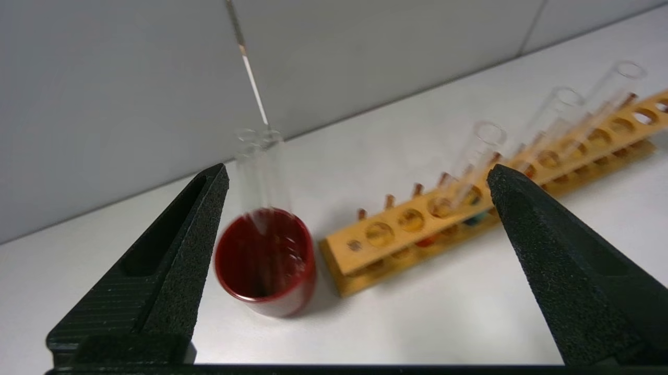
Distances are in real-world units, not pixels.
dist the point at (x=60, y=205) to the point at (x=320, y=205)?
11.9 in
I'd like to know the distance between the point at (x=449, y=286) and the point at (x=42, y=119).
16.4 in
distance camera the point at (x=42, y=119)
11.9 in
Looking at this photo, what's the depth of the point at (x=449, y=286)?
13.3 in
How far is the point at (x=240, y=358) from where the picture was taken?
12.4 in
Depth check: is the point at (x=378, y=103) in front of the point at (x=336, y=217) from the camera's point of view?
no
